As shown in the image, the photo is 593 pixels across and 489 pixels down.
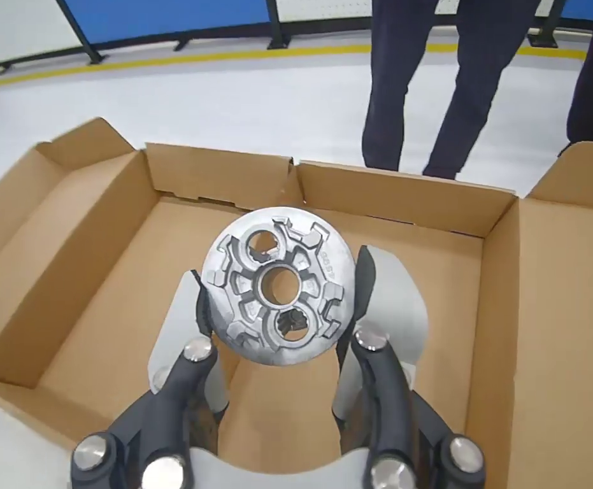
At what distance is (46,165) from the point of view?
1.540 feet

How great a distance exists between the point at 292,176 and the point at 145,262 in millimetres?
211

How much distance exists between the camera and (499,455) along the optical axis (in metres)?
0.188

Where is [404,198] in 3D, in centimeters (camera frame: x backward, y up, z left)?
(-32.3, 4.6, -11.2)

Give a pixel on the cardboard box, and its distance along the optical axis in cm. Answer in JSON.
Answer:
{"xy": [562, 337], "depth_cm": 21.0}

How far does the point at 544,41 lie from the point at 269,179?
6.157 feet

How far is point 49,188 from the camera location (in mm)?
467

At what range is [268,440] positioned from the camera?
0.854ft

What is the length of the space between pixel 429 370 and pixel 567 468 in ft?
0.360

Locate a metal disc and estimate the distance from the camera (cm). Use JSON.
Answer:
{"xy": [333, 269], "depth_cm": 10.9}

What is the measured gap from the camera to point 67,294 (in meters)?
0.331

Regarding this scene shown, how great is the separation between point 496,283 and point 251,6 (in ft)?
6.521

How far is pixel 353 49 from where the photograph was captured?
1.633 meters

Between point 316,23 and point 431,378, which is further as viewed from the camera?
point 316,23

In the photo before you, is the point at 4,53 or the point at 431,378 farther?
the point at 4,53

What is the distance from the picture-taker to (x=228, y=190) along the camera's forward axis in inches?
15.22

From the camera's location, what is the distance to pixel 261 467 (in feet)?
0.817

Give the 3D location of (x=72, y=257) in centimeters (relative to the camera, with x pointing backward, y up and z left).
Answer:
(-33.3, -1.6, 25.1)

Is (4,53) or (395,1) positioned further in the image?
(4,53)
